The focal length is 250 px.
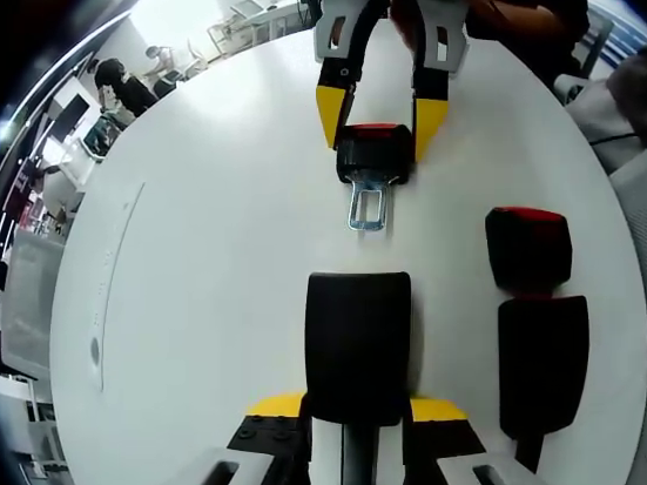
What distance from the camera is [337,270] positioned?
149mm

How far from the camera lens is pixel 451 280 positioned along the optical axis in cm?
12.6

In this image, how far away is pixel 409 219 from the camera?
14.9cm

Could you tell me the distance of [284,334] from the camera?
143 mm

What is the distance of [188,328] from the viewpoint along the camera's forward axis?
168 mm

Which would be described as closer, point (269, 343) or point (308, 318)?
point (308, 318)

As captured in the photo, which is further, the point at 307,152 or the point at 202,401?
the point at 307,152

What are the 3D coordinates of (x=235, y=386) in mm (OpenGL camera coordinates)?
(-62, -92, -138)

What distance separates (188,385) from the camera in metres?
0.149

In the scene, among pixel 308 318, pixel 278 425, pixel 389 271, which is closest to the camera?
pixel 278 425

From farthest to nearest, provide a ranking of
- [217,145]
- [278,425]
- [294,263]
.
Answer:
[217,145], [294,263], [278,425]

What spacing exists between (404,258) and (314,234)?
0.061m

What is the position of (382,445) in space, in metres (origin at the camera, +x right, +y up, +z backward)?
(0.029, -0.109, -0.099)

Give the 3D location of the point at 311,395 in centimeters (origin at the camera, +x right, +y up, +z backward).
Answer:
(-0.7, -6.9, -9.8)

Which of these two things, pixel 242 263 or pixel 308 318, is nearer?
pixel 308 318

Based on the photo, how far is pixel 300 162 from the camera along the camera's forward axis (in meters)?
0.198

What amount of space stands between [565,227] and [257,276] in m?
0.196

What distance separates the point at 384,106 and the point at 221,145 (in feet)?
0.584

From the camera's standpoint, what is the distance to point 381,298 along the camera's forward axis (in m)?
0.104

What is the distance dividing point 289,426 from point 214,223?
0.176m

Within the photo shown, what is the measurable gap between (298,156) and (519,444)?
0.258 metres

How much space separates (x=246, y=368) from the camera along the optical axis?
141 mm

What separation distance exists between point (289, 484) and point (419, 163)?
189 mm
